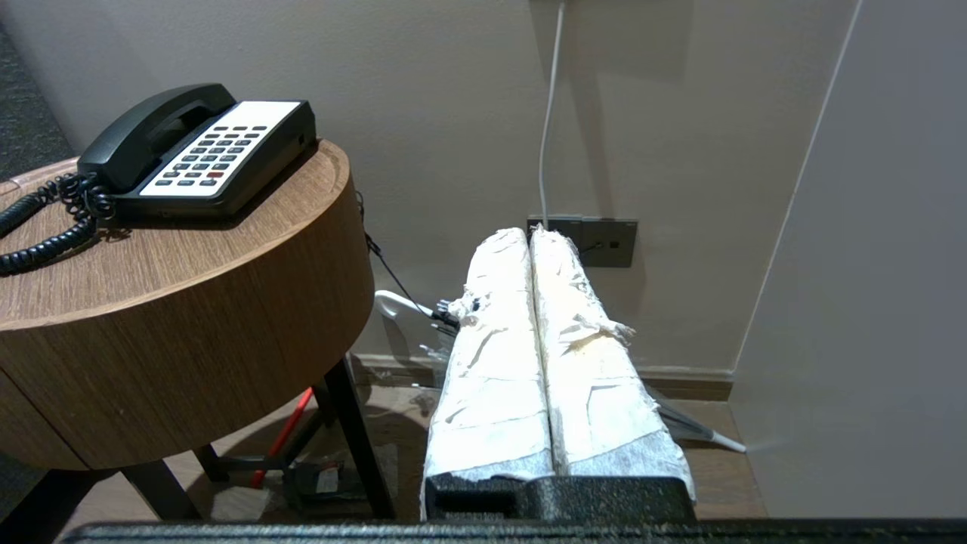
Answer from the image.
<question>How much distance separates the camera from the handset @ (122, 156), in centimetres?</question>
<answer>about 43.1 centimetres</answer>
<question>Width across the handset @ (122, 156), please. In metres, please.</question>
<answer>about 0.050 metres</answer>
